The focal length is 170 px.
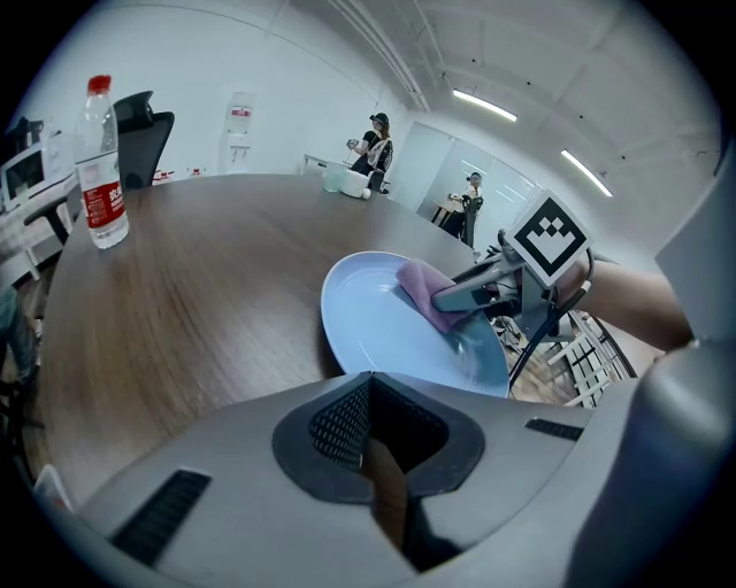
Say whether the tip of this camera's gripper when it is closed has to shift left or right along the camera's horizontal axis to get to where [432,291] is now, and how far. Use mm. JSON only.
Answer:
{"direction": "right", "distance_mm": 78}

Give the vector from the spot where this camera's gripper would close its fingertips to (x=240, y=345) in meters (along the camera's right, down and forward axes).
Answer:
(-0.117, -0.008, 0.013)

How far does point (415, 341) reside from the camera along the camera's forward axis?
0.641 ft

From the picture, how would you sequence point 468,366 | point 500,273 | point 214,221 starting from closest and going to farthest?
1. point 500,273
2. point 468,366
3. point 214,221

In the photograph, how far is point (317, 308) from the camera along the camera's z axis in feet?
0.61

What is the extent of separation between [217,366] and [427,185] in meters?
5.09

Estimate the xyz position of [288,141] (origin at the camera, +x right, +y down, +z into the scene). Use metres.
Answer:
(-1.190, -2.153, 1.905)

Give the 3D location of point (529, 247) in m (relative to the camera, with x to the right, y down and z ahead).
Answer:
(0.143, -0.039, 0.122)

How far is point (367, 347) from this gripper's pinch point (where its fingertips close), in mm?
56

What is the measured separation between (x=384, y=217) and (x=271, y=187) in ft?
1.22

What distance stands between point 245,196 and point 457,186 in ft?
16.15

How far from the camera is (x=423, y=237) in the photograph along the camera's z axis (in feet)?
1.92

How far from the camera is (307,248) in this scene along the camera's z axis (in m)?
0.26

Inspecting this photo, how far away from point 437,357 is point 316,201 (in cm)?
48.7

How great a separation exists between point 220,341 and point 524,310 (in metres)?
0.30

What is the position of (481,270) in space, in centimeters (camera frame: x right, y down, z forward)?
(16.0, -2.9, 22.6)

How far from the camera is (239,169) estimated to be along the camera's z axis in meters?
1.61

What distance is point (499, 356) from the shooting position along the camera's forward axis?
7.33 inches

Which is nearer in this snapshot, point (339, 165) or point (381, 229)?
point (381, 229)

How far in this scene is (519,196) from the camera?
328.0cm

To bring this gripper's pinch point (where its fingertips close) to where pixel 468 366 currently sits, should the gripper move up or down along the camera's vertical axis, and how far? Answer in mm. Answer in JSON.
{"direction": "down", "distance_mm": 42}

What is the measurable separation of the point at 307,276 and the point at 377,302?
96mm

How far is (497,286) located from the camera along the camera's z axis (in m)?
0.16

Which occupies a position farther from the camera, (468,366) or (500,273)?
(468,366)

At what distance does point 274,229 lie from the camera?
269 millimetres

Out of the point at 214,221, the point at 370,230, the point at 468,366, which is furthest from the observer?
the point at 370,230

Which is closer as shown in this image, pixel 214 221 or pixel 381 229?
pixel 214 221
